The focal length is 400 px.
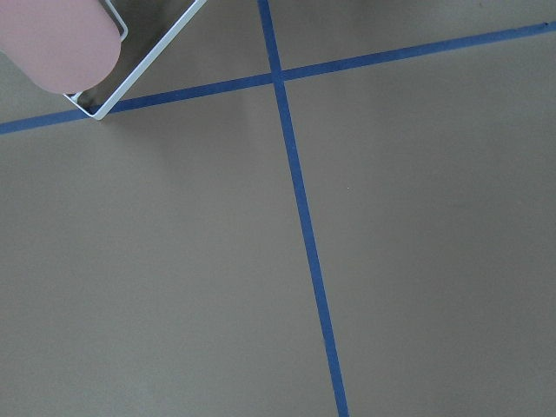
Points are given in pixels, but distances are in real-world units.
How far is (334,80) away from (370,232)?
147mm

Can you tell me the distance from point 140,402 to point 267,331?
5.29 inches

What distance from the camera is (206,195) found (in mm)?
376

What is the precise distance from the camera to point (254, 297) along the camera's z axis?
378 mm

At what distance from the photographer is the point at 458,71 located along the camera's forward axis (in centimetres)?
38.4

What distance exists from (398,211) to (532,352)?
0.616 ft

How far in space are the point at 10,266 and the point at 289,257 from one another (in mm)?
257

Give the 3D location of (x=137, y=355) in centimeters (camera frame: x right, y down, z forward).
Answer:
(-13.0, 13.4, 37.4)

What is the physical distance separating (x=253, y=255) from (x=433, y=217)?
175mm

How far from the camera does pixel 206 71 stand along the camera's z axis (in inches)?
14.82

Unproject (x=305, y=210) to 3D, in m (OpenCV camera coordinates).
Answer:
(0.025, 0.000, 0.380)

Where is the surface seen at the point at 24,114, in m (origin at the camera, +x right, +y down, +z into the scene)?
(-0.234, -0.089, 0.371)

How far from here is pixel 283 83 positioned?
379 mm

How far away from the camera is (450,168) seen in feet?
1.259

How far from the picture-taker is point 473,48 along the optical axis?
15.14 inches

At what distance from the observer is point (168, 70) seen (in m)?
0.375

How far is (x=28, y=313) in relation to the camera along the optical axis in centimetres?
37.1

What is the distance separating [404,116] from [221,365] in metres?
0.289
